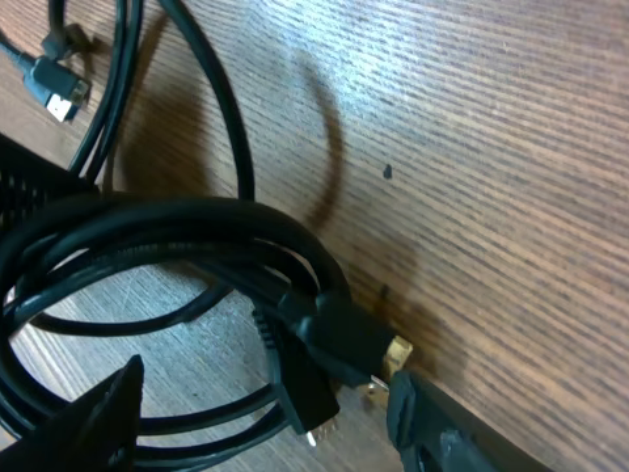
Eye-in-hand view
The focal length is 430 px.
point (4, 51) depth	245 millimeters
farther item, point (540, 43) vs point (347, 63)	point (347, 63)
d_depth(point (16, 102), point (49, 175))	86 millimeters
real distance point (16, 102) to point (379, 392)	263 millimeters
